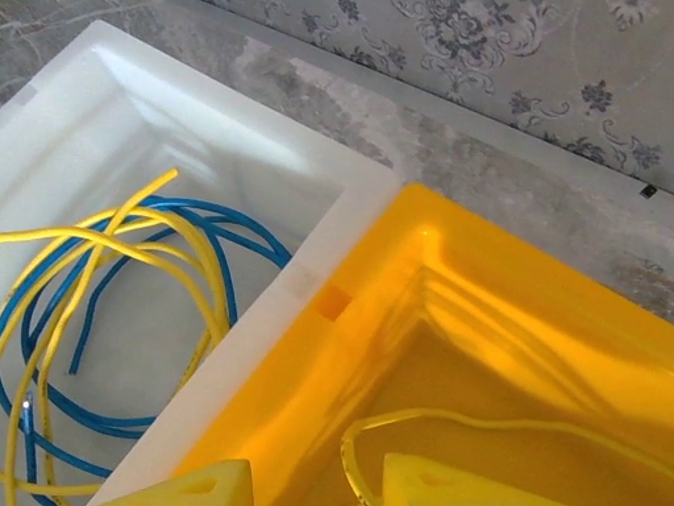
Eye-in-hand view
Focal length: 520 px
Q1. In this photo, would you say the yellow bin at (482,273) is down or up from the white bin at (87,88)?
(A) down
(B) up
A1. A

Q2. Would the white bin at (87,88) need to move right to be level horizontally with the gripper, the gripper staying put?
(A) Yes
(B) No
A2. A

Q3. Tell me: which way should the gripper move sideways to line up with the yellow bin at (482,273), left or right?
(A) left
(B) right
A3. B

